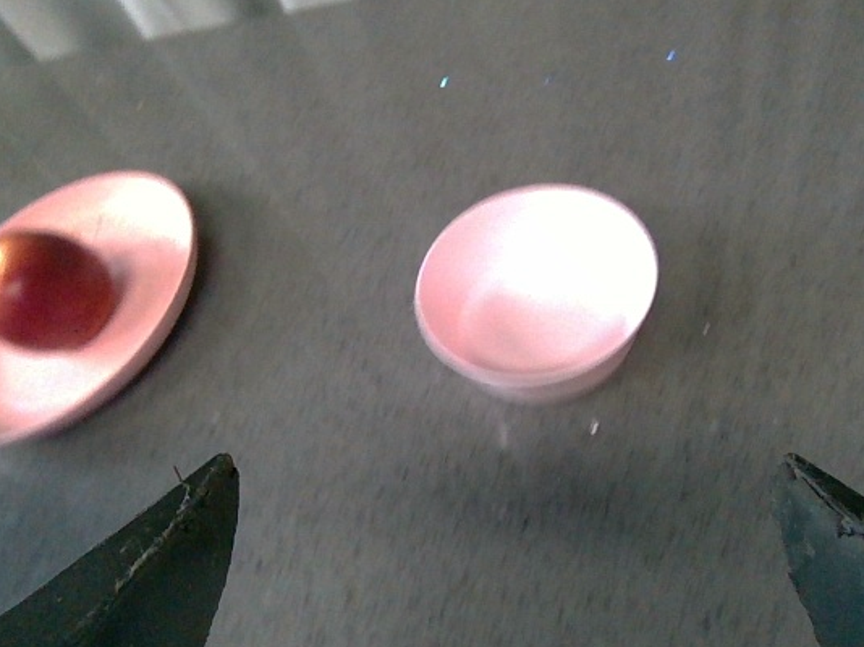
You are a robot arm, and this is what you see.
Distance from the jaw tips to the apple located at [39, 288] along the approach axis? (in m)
~0.277 meters.
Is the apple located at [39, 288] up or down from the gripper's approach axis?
Down.
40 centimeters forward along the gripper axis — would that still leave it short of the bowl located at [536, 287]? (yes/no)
No.
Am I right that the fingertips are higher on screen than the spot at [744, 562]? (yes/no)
Yes.
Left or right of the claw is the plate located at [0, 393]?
Left.
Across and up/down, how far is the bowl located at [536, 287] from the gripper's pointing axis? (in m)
Right by 0.039 meters; down by 0.095 meters.
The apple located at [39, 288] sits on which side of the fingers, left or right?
Left.
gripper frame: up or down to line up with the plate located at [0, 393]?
Down.
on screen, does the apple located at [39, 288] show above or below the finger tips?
Above.
